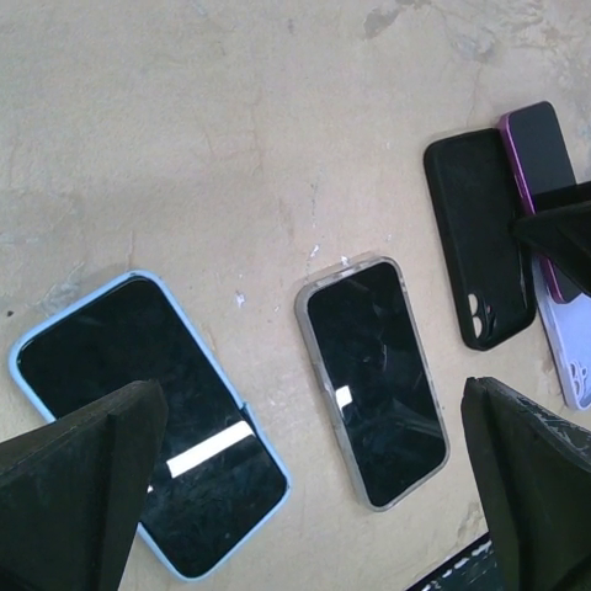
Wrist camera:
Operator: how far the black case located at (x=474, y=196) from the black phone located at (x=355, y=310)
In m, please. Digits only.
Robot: 0.129
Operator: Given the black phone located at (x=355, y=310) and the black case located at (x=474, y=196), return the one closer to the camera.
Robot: black phone
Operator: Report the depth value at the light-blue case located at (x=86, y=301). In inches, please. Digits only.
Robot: 9.2
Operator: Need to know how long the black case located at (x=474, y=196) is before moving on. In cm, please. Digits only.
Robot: 15.2
